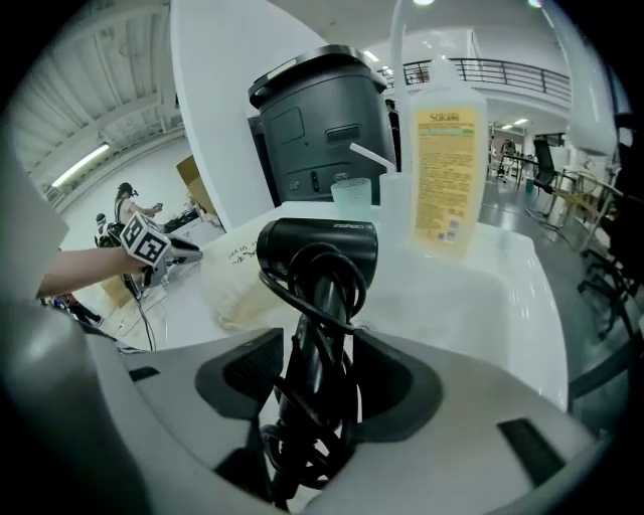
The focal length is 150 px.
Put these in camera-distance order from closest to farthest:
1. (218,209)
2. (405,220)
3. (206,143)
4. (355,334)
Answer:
1. (355,334)
2. (405,220)
3. (206,143)
4. (218,209)

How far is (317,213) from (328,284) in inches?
13.17

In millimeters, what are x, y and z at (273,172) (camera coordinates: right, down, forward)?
(-245, -413, 688)

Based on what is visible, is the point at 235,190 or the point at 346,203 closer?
the point at 346,203

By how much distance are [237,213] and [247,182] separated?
146 mm

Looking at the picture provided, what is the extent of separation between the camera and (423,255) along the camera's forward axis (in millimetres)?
219

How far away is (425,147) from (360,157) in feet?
1.32

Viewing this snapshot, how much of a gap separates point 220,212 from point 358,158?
0.64 m

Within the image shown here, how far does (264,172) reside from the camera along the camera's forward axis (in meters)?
0.70

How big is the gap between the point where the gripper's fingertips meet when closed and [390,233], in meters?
0.22

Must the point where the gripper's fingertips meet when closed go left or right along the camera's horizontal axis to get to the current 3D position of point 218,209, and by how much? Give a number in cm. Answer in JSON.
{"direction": "left", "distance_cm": 48.5}

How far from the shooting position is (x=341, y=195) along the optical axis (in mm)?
277

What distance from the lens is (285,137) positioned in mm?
529

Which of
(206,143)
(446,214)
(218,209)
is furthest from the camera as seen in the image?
(218,209)

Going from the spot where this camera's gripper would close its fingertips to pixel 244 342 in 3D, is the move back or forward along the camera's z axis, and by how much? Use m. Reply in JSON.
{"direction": "back", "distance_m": 0.032}

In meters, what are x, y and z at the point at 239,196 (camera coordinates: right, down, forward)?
(-0.360, -0.255, 0.596)

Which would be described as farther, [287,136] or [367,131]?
[287,136]

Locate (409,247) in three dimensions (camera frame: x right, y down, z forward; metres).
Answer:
(0.146, -0.011, 0.234)

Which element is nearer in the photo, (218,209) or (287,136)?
(287,136)

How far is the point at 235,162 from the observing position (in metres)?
0.54

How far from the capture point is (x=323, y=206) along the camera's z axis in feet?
1.42

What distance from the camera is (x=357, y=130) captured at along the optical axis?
42.8cm

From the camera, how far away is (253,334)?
3.45 inches

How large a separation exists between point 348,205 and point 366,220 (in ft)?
0.15

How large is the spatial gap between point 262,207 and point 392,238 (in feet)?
2.09

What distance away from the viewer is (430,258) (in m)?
0.21

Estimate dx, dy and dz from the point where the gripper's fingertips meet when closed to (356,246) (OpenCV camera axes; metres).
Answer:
(0.037, -0.060, 0.024)
